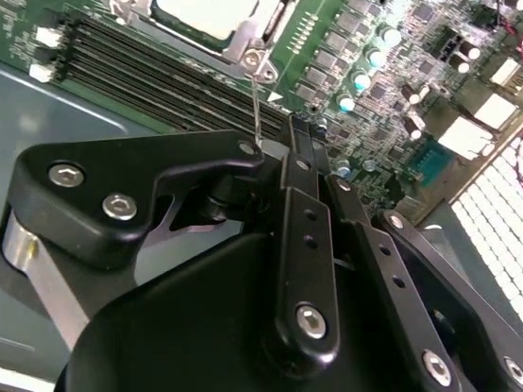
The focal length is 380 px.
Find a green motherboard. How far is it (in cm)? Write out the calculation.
Location: (380, 42)
Edge pixels: (29, 72), (521, 72)
Apparent size = 521 − 29 = 492 px
Physical size ≈ 24.8 cm
Depth = focal length × physical size ÷ apparent size = 380 × 24.8 ÷ 492 = 19.2 cm
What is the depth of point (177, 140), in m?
0.10
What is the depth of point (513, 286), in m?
0.15
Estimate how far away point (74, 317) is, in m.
0.06
